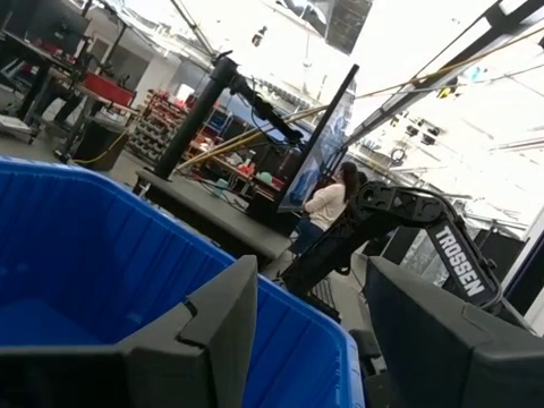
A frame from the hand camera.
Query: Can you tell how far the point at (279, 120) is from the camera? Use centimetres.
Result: 120.9 cm or so.
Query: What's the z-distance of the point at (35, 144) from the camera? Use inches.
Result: It's roughly 155.8 in from the lens.
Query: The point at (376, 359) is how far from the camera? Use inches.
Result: It's 19.4 in away.
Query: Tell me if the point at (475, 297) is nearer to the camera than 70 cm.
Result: yes
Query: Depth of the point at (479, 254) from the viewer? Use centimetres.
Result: Approximately 44.3 cm.
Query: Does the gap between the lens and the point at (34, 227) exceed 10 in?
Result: yes
